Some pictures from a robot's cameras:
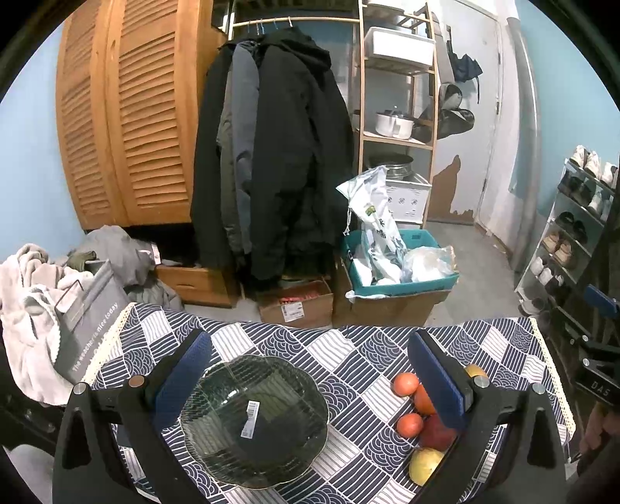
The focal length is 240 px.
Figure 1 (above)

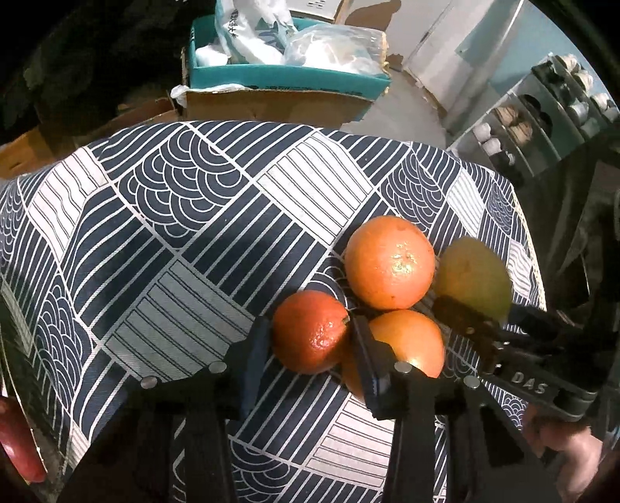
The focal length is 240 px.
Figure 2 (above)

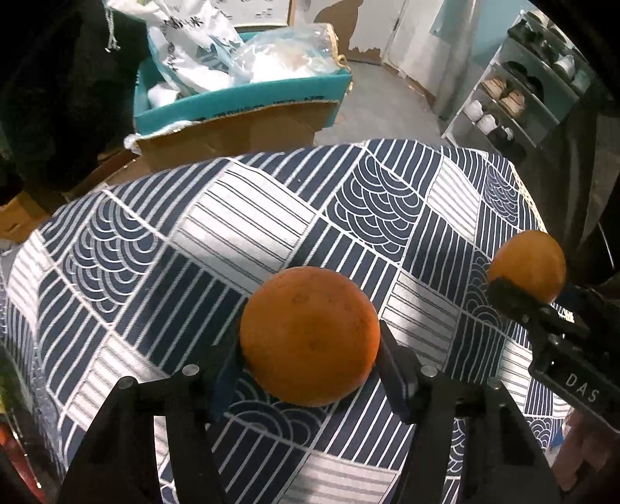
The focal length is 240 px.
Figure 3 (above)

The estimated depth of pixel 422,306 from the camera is 16.6 centimetres.
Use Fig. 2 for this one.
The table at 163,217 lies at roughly 12.9 centimetres from the camera.
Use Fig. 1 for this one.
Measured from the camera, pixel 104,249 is 59.0 centimetres away.
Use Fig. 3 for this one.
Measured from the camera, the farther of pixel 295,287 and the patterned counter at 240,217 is the patterned counter at 240,217.
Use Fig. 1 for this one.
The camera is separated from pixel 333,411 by 33.4 centimetres.
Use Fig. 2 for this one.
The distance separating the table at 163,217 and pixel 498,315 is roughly 24.1 centimetres.
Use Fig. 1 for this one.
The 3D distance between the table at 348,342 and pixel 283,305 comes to 41.7 centimetres.
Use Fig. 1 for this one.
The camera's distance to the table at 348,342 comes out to 44.1 centimetres.
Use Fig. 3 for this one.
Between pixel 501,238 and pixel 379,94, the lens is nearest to pixel 501,238.
